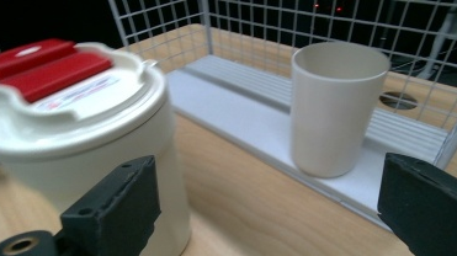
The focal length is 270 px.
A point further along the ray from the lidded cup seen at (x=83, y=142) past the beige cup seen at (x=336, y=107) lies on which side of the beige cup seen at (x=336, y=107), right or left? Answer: right
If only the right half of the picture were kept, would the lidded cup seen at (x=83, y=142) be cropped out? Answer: yes
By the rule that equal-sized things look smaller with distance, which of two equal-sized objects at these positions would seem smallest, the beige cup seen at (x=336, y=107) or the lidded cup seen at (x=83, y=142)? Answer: the beige cup
